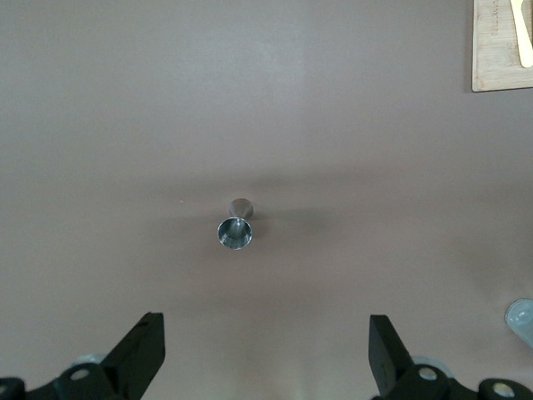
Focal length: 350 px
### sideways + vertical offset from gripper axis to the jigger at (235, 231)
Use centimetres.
7.1 cm to the left, 3.1 cm down

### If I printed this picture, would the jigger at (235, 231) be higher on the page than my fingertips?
yes

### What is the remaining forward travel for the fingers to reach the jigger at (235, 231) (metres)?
0.341 m

